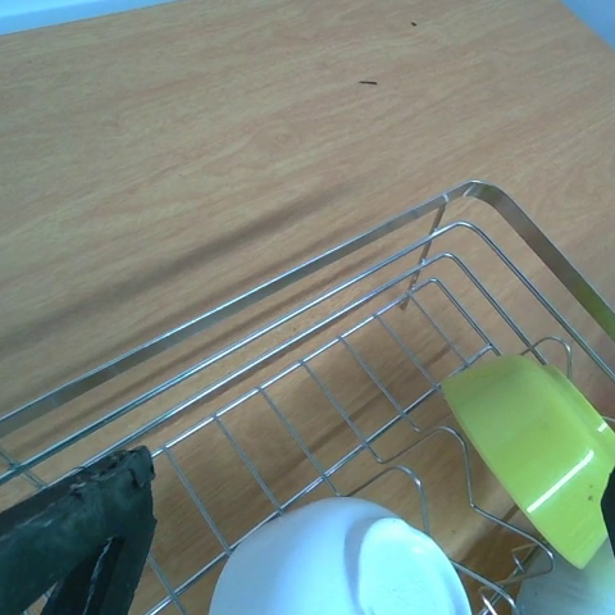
To slide the yellow-green bowl seen at 538,434 to the horizontal centre of the photo, which way should it move, left or right?
left

If arms enter from the left and right edges of the photo and the nearer arm always does the grasp, should the left arm take the yellow-green bowl seen at 538,434?
no

